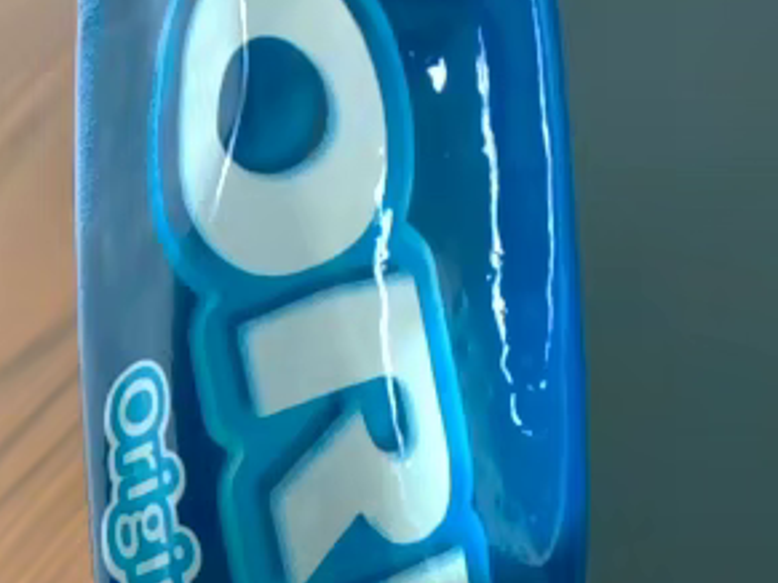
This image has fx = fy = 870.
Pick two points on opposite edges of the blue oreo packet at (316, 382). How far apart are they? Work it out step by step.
True size ≈ 4.3 cm
Opposite edges: (84, 382), (581, 382)
Size in pixels = 581 - 84 = 497 px
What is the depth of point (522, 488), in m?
0.071
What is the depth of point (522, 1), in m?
0.072
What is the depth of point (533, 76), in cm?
7.2
